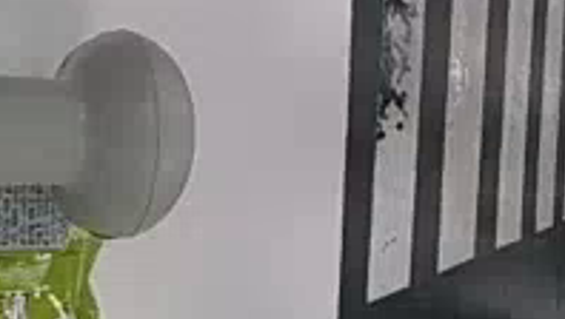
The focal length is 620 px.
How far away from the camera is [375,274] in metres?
2.507

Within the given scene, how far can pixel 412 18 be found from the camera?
2638mm

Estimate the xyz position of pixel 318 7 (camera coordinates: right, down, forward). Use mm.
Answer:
(28, -126, 515)

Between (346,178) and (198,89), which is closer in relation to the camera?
(198,89)

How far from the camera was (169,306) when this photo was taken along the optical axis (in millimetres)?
391

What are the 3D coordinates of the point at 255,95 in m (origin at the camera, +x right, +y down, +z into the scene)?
(-0.021, -0.047, 0.450)

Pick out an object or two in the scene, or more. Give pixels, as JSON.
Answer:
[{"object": "scanner", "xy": [126, 132]}]

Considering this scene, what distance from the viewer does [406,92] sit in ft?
8.643

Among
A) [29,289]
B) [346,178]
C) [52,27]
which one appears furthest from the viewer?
[346,178]

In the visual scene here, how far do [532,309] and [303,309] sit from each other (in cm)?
462.8

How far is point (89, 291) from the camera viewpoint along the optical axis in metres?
0.286

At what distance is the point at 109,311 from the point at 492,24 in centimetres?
353.3

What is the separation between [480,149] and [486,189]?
269 millimetres

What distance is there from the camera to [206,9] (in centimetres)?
40.1

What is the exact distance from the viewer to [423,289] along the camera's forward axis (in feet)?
9.681

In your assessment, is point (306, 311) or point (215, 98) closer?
point (215, 98)

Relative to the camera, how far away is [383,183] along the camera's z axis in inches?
99.03

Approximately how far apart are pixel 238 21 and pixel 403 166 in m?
2.299
